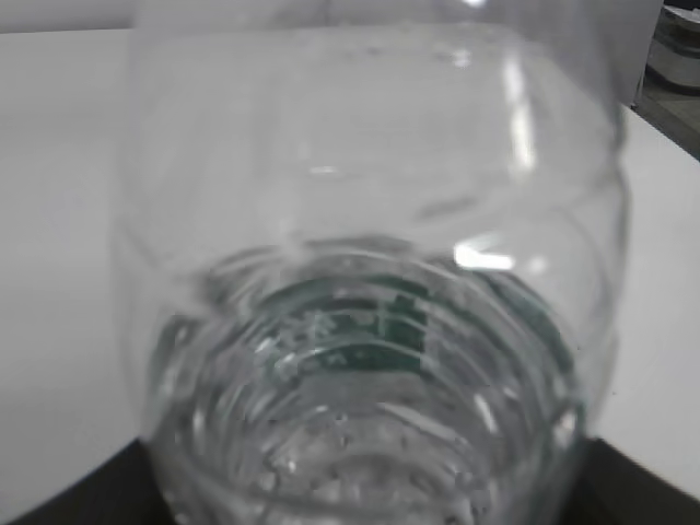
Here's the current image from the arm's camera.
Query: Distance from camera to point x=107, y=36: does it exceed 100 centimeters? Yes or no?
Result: No
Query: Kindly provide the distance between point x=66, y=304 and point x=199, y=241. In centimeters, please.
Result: 6.5 centimeters
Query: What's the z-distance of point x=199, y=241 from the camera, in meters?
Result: 0.259 meters
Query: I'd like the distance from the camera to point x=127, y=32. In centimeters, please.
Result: 50.9 centimeters
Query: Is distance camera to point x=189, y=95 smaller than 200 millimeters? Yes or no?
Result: No
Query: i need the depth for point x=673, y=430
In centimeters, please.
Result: 16.7 centimeters
